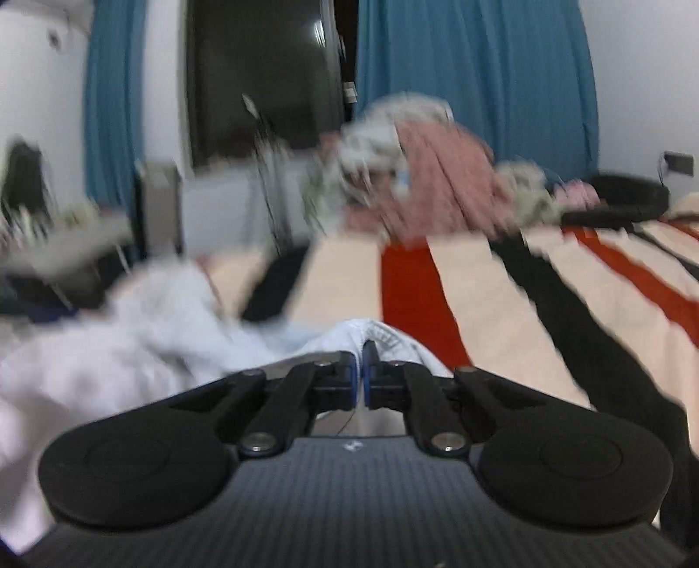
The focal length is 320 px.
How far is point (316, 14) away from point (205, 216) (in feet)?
4.602

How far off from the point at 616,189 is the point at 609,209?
23.37 inches

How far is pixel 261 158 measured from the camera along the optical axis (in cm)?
142.2

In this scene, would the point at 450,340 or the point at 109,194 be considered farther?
the point at 109,194

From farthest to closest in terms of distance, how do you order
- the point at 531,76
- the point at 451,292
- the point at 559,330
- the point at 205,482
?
1. the point at 531,76
2. the point at 451,292
3. the point at 559,330
4. the point at 205,482

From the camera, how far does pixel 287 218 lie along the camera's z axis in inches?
63.11

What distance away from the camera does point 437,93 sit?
1494 mm

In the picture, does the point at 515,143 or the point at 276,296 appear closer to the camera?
the point at 276,296

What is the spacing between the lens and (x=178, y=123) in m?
1.588

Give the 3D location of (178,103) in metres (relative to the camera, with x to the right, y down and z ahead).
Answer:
(-1.052, -0.985, 1.542)

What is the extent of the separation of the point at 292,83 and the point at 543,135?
58.70 inches

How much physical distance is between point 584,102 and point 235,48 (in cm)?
217.3

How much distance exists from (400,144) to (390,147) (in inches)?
1.60

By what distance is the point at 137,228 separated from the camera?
100.3 centimetres

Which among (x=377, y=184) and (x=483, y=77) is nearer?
(x=377, y=184)

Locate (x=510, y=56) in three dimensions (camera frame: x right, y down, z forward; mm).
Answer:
(885, -1189, 1370)

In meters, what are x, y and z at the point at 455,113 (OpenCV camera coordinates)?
(0.544, -0.821, 1.524)

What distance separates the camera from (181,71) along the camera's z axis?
1.500m

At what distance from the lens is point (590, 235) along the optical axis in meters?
0.606

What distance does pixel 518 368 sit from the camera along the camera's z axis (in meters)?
0.304

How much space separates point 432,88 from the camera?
4.870 feet

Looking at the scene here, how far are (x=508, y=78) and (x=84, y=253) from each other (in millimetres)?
2456

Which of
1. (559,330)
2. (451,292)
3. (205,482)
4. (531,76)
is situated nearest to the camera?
(205,482)
